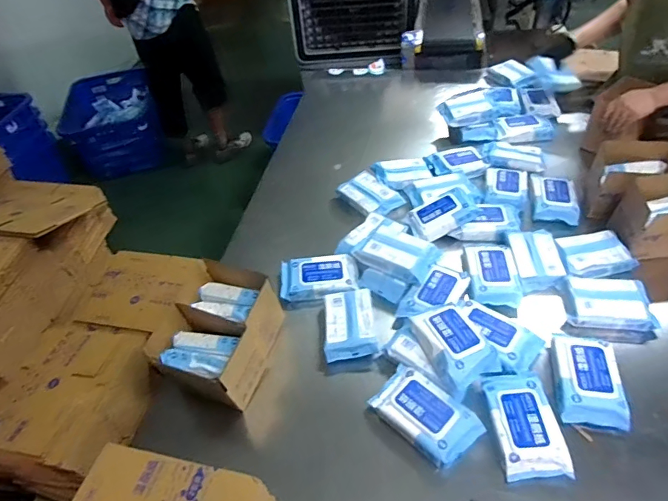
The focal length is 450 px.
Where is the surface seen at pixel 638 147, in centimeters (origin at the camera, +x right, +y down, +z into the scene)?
(76.0, -25.8, 112.5)

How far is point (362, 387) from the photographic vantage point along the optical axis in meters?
0.883

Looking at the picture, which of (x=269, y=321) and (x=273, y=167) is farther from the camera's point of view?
(x=273, y=167)

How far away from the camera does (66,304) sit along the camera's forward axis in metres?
1.024

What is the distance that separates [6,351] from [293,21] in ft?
7.729

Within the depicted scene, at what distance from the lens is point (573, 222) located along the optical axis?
1132 millimetres

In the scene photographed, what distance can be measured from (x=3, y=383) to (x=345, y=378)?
2.151 feet

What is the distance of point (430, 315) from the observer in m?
0.881

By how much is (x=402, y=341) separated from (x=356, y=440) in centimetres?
20.5

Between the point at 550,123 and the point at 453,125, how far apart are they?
0.972 feet

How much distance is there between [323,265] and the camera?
105.1cm

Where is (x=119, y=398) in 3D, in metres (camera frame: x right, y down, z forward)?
(-0.428, 0.295, 0.897)

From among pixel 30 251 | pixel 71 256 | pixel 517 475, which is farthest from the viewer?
pixel 71 256

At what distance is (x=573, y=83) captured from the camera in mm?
1502

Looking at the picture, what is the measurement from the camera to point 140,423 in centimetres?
95.1

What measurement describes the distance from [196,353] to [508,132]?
1.154 metres

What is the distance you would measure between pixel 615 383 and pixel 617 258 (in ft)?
1.049

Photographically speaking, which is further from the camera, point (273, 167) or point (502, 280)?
point (273, 167)

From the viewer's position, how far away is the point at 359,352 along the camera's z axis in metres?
0.905

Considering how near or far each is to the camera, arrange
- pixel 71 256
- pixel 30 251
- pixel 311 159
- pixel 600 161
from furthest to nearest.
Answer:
pixel 311 159, pixel 600 161, pixel 71 256, pixel 30 251

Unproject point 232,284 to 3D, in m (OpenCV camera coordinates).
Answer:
(-0.212, 0.070, 0.942)

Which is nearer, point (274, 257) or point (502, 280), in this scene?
point (502, 280)

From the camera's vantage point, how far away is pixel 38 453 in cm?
75.5
